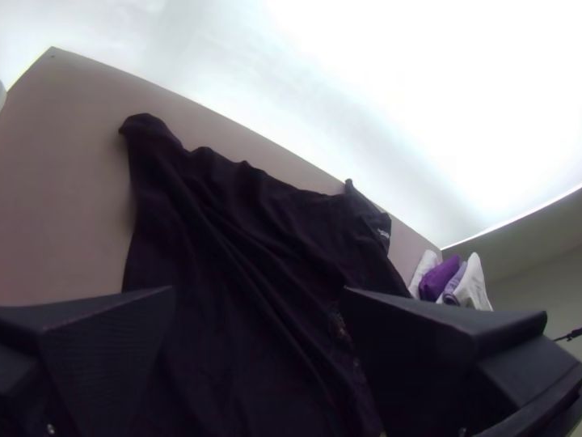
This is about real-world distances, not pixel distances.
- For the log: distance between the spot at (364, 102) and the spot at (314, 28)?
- 210mm.
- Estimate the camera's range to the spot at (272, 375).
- 337mm.
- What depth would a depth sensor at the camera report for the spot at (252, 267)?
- 380mm.
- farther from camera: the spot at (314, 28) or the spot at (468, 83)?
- The spot at (468, 83).
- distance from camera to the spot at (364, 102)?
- 584mm.
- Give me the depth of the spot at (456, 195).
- 864mm.
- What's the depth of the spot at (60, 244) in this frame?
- 229mm.
